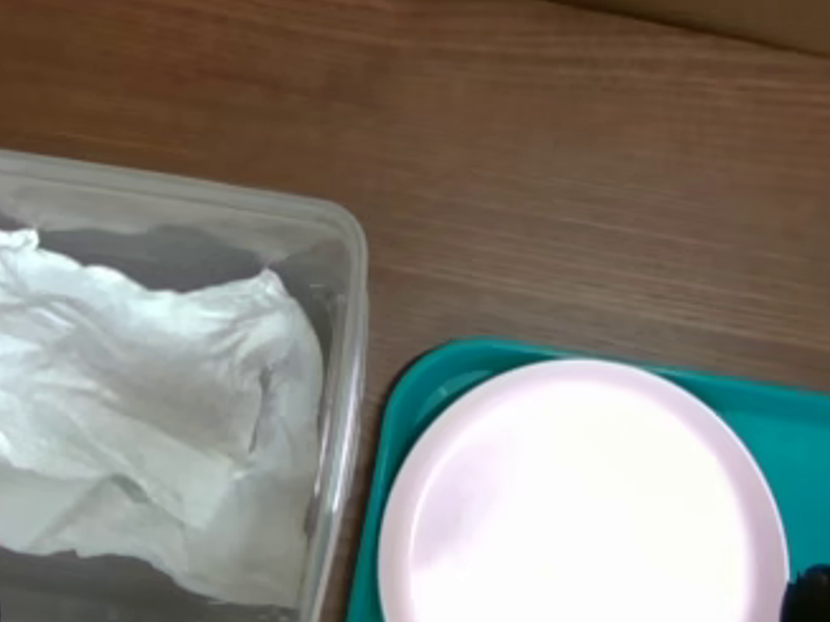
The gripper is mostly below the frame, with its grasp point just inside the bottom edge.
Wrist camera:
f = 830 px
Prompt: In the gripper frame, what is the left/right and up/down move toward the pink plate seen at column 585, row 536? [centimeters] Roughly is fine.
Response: right by 9 cm, then down by 20 cm

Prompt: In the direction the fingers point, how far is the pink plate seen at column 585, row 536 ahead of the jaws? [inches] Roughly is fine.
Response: 9 in

